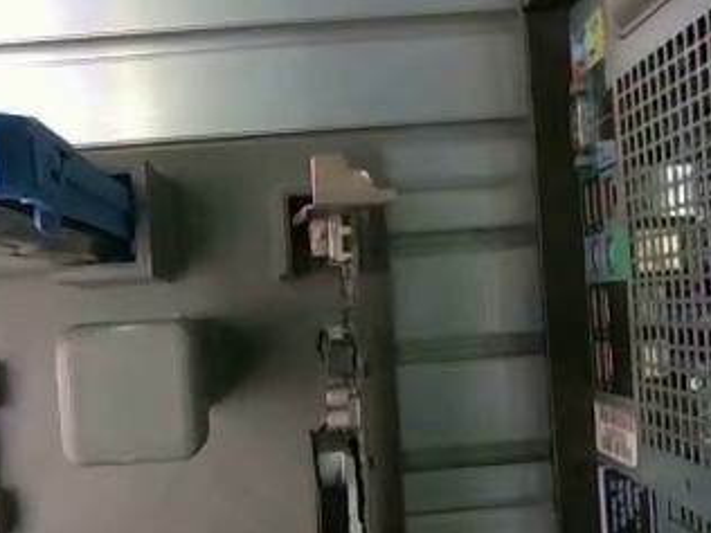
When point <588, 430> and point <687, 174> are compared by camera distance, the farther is point <588, 430>.
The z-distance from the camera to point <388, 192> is 8 inches.
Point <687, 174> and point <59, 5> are 9 inches apart.
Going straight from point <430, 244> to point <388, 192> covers 5 inches.
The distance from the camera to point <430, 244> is 13 inches.
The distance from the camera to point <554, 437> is 12 inches.
